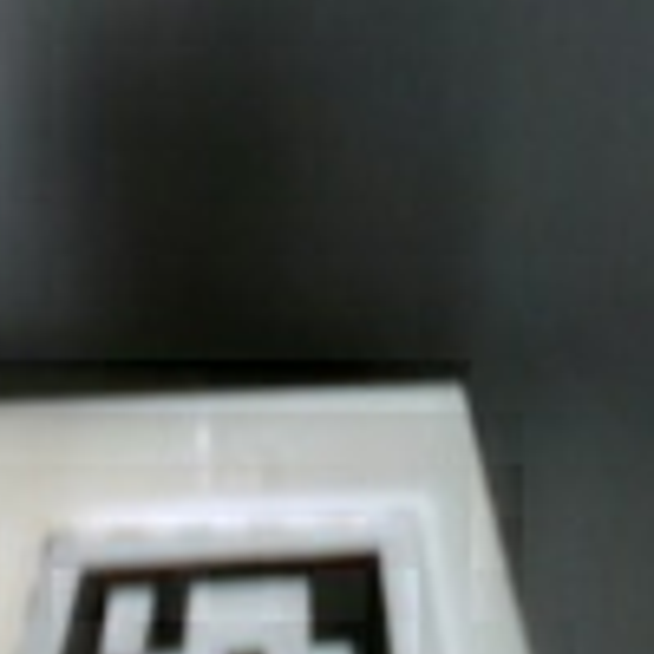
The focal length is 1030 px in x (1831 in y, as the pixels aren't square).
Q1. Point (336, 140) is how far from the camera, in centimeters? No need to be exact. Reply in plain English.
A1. Point (336, 140) has a depth from the camera of 9 cm.

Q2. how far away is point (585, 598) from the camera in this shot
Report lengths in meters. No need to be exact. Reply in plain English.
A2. Relative to the camera, point (585, 598) sits at a depth of 0.10 m.

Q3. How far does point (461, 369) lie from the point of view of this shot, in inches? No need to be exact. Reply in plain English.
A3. From the viewpoint of this photo, point (461, 369) is 4 in away.

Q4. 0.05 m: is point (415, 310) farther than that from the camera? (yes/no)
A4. Yes.

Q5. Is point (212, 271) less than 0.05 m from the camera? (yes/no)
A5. No.

